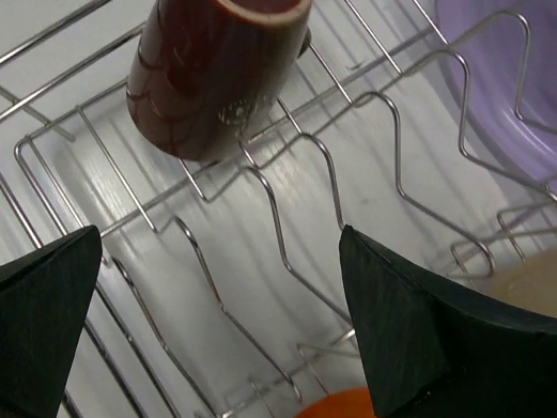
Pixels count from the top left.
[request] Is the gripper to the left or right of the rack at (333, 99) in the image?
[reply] left
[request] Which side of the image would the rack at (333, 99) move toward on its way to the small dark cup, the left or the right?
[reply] left
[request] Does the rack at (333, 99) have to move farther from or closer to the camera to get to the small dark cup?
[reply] closer
